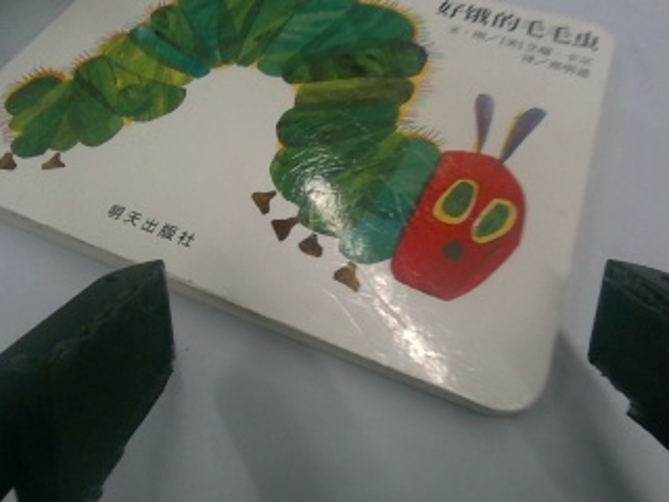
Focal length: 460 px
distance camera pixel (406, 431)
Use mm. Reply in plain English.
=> Measured from the camera, pixel (406, 431) is 99 mm away.
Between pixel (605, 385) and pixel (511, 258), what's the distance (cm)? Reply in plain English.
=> A straight line from pixel (605, 385) to pixel (511, 258) would be 3.5 cm long.
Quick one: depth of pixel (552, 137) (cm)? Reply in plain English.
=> From where the picture was taken, pixel (552, 137) is about 12.1 cm away.
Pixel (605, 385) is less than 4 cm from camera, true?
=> nope
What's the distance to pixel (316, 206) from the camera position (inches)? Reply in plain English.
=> Looking through the camera, pixel (316, 206) is about 4.5 in away.
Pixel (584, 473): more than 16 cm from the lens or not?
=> nope
